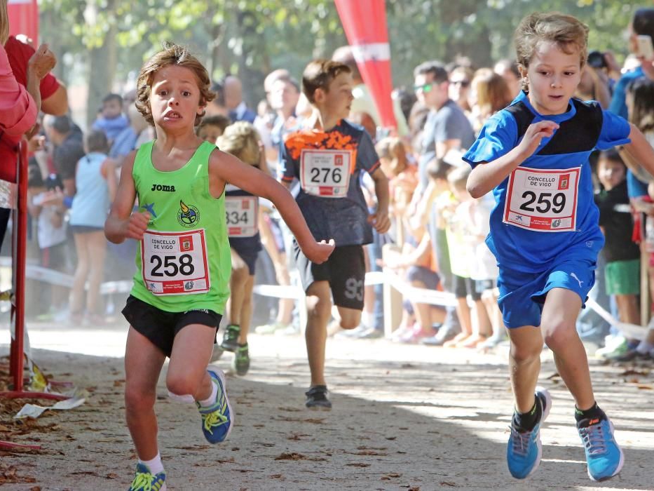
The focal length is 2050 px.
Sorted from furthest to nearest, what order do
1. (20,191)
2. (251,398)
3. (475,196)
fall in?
(251,398), (20,191), (475,196)

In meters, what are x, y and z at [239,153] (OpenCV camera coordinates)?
(-0.66, -0.69, 15.40)

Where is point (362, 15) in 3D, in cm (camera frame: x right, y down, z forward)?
(37, -238, 2120)

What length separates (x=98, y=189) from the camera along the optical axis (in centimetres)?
2429

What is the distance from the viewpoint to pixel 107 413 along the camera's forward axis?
1192cm

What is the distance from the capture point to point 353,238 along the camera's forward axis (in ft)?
42.8

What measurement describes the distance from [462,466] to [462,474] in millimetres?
344

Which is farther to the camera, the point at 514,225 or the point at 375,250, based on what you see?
the point at 375,250

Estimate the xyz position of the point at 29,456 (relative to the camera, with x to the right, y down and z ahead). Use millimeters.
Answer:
(-1372, 973, 9436)

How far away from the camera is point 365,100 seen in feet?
72.4

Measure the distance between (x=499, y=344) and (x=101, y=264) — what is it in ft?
26.1

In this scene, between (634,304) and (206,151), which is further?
(634,304)

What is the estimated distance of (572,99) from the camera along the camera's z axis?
8.75 metres

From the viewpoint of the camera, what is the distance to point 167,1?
47.4 metres

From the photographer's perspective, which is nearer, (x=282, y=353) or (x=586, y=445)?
(x=586, y=445)

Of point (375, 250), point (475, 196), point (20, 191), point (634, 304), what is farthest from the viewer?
point (375, 250)

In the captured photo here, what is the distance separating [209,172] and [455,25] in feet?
116

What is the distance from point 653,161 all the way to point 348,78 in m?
4.84

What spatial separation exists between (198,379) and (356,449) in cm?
221

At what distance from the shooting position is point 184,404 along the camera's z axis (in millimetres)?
12725

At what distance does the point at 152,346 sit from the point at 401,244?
12.9 metres

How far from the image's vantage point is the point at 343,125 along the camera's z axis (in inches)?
526

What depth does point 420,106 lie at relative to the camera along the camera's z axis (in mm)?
21350
